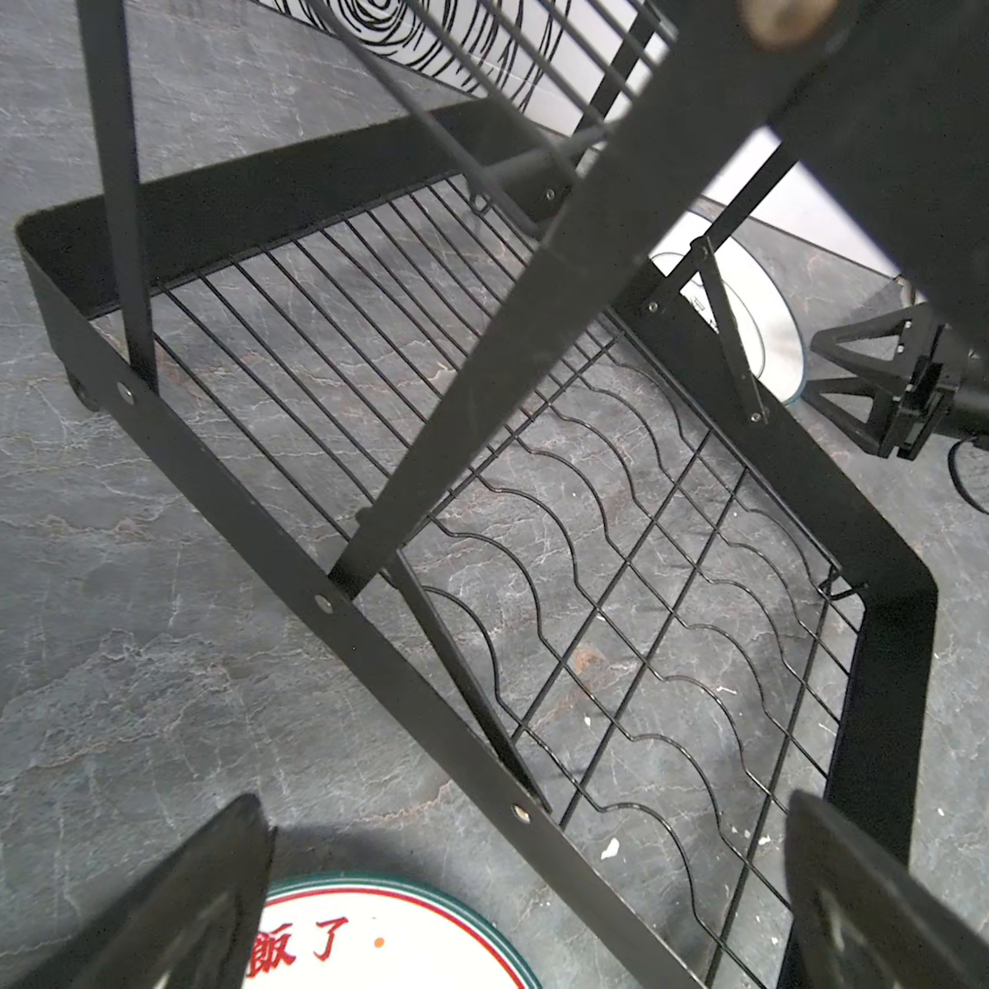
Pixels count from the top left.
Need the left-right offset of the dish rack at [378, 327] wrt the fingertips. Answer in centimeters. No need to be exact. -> 8 centimetres left
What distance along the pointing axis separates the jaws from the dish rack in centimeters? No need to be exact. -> around 26 centimetres
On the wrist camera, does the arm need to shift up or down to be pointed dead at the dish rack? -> up
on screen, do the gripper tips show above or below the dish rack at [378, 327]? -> below
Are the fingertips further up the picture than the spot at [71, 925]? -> yes
